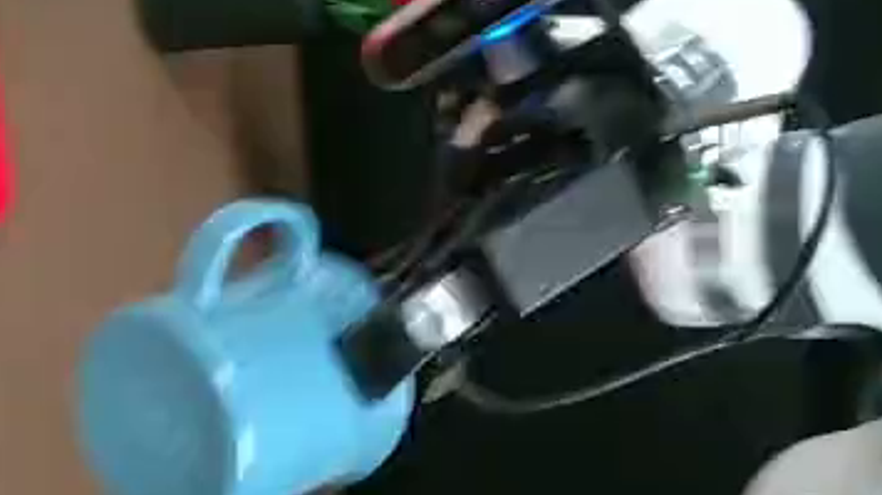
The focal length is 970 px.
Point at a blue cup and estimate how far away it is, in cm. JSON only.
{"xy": [221, 404], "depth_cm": 31.1}
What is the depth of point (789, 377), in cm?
125.6
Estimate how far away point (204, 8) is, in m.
0.982
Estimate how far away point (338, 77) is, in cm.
132.8
